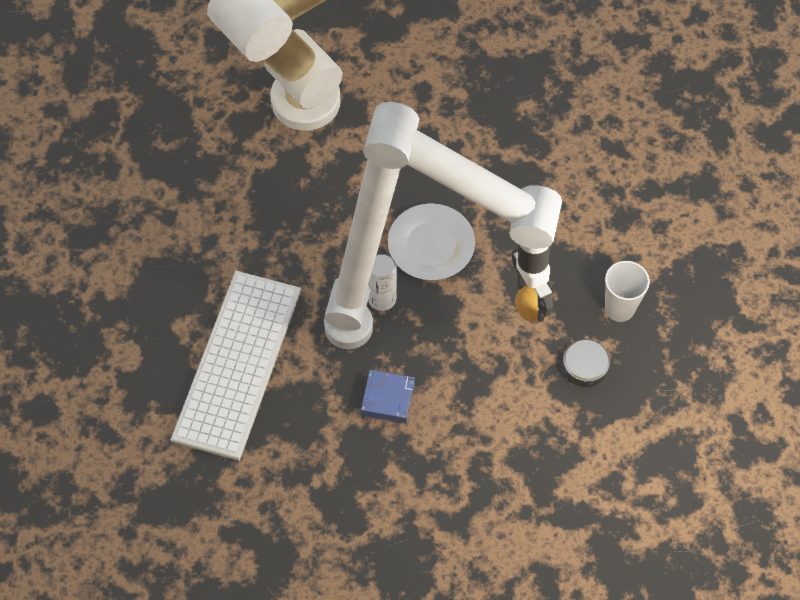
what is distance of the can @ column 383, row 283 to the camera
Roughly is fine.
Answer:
3.0 m
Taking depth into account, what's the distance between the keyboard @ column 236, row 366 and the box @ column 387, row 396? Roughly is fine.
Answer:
0.3 m
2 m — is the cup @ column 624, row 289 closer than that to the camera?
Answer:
No
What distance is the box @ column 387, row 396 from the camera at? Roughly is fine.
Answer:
3.0 m
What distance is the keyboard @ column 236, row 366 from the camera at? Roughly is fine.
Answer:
3.0 m
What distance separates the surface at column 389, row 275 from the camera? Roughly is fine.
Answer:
3.0 m
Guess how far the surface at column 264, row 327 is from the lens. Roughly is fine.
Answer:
3.1 m
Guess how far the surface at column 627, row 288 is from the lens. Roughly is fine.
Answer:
3.1 m
